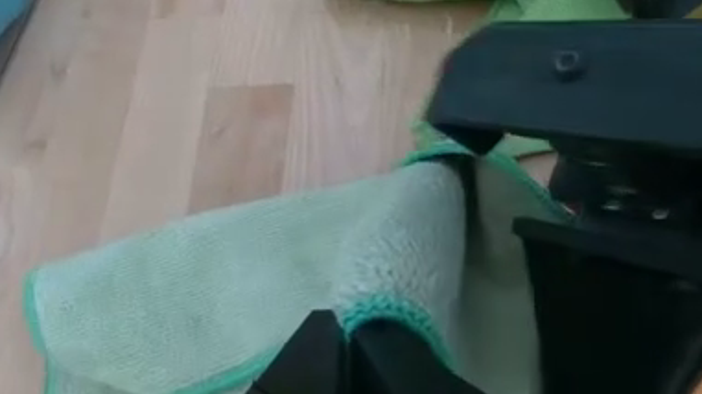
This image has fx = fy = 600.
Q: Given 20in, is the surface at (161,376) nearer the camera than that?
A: yes
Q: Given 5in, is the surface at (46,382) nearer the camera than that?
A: no
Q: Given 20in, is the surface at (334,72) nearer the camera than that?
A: yes
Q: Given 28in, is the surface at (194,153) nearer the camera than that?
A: yes
